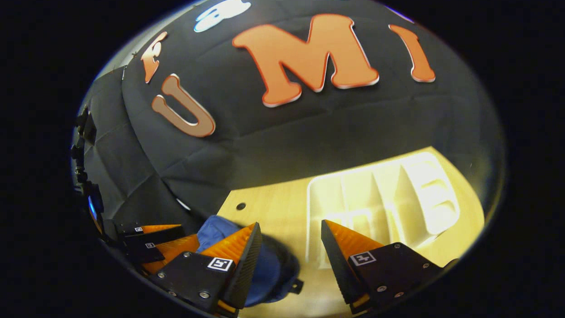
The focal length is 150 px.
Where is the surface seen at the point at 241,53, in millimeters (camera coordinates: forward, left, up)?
(285, 112, 327)

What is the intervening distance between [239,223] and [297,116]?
49.8cm

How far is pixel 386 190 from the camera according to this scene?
0.302 m

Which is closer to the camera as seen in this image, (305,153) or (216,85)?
(216,85)

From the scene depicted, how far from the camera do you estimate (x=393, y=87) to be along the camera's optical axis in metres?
0.290

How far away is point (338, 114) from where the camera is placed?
395 millimetres

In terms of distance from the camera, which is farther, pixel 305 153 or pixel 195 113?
pixel 305 153

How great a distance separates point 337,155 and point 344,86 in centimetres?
28.4

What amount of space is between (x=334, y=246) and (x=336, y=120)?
0.402 m

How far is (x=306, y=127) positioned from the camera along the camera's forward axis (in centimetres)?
44.4

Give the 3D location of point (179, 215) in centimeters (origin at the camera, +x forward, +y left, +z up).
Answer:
(65.7, 61.9, -38.1)

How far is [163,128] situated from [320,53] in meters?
0.675

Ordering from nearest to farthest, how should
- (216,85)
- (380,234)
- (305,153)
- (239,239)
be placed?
(239,239) < (380,234) < (216,85) < (305,153)

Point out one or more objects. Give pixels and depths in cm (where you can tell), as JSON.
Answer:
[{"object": "white bookshelf", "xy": [383, 198], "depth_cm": 31.7}, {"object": "schoolbag", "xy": [265, 270]}]

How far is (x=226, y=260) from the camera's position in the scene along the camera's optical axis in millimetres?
67

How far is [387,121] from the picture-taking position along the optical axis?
379 millimetres

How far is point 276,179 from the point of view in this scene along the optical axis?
64.2cm

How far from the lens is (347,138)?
1.487ft
